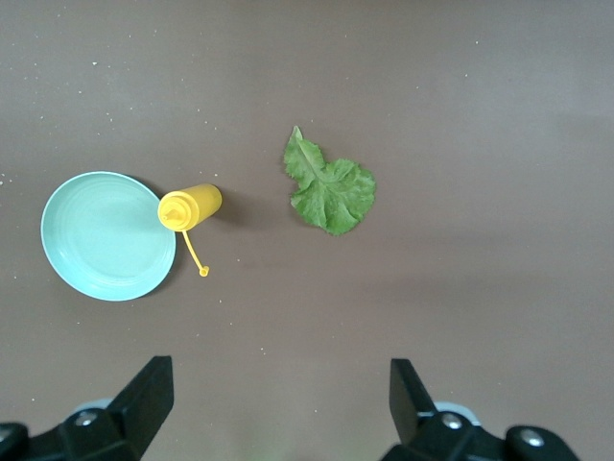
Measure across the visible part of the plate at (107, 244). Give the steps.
Real size ≈ 19.8 cm
Edges: (79, 176), (135, 298)
Size in the image = sqrt((135 - 79)^2 + (298 - 176)^2) = 134 px
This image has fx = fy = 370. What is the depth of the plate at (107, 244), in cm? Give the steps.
Depth = focal length * real size / size in the image = 370 * 19.8 / 134 = 54.7 cm
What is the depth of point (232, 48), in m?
0.522
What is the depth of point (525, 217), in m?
0.582
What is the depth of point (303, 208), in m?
0.556
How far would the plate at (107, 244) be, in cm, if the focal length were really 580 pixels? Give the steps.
Depth = focal length * real size / size in the image = 580 * 19.8 / 134 = 85.7 cm
